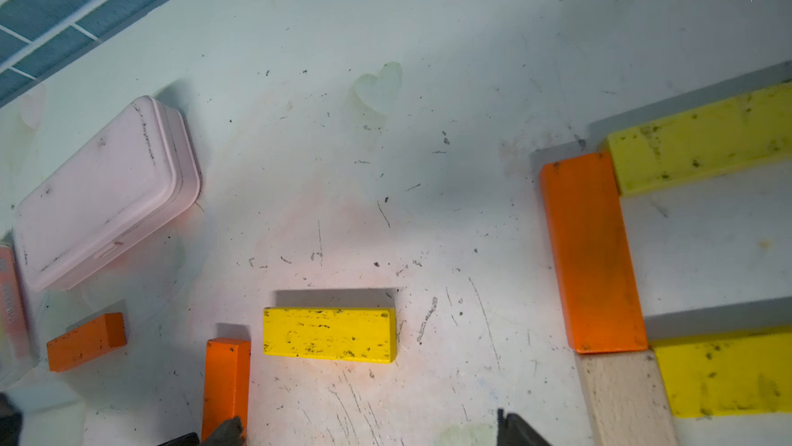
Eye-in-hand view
To line the gripper up with the yellow block at column 329, row 334, it needs to move 2.3cm to the left.
Projected onto the approach axis, the distance from the fingertips to the yellow block at column 329, row 334 comes to 8.8cm.
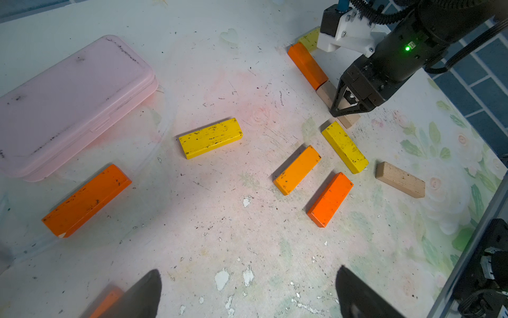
To line the gripper up with the pink case at column 69, row 105, it needs to move 21.6cm to the left.
Projected onto the approach axis, the distance from the fingertips to the pink case at column 69, row 105 comes to 16.2cm.
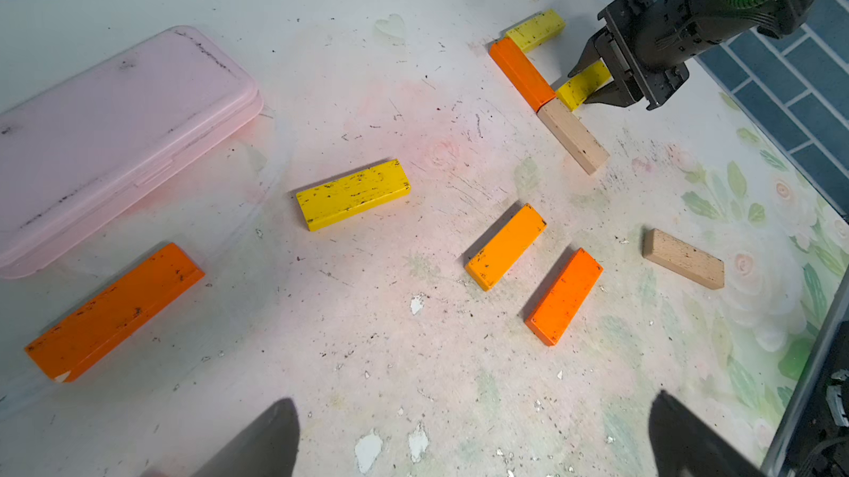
To line the gripper up with the loose blocks at column 352, row 194, it needs to move 10.1cm to the left.
Projected onto the approach axis, the distance from the fingertips to the loose blocks at column 352, row 194 comes to 20.5cm.
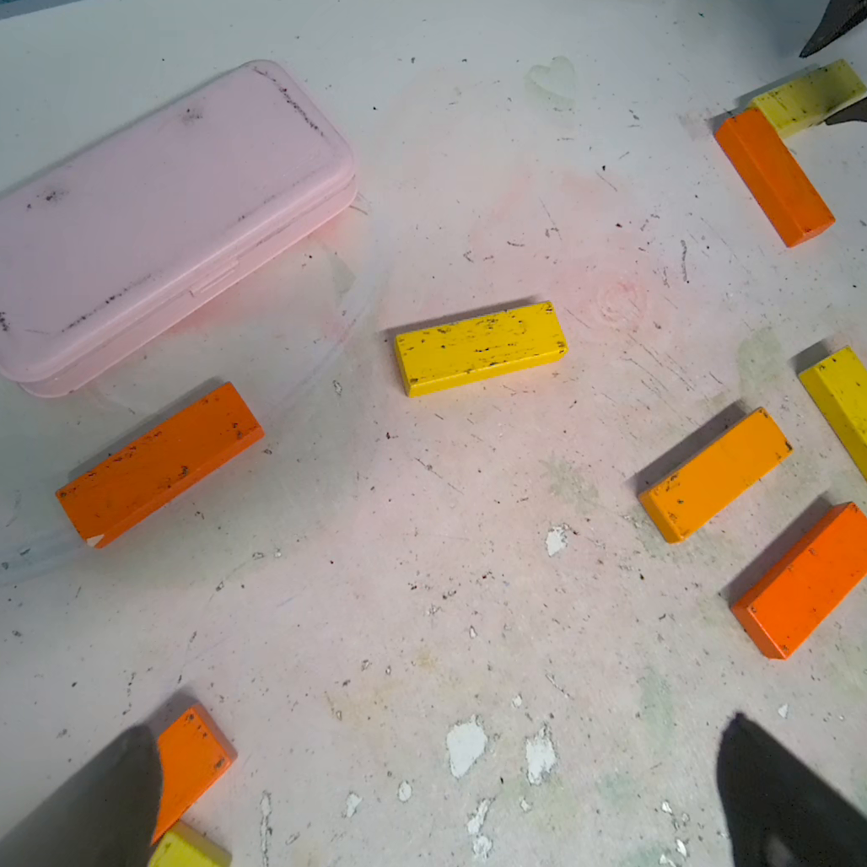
To line the gripper up with the pink case at column 148, row 218, it needs to move 14.2cm to the left.
Projected onto the approach axis, the distance from the fingertips to the pink case at column 148, row 218 comes to 22.4cm.
